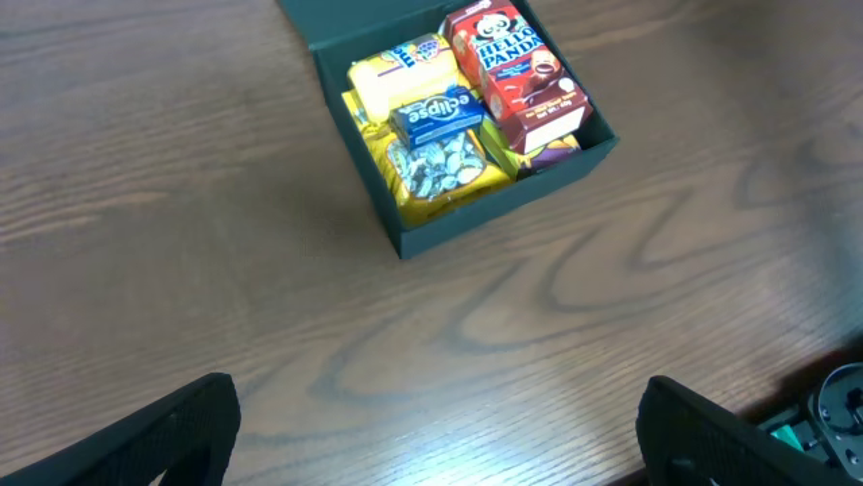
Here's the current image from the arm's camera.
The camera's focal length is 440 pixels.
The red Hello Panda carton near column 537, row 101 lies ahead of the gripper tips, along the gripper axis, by 29 cm.
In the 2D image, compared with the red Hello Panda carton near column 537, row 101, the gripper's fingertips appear lower.
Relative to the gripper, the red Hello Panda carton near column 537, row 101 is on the right.
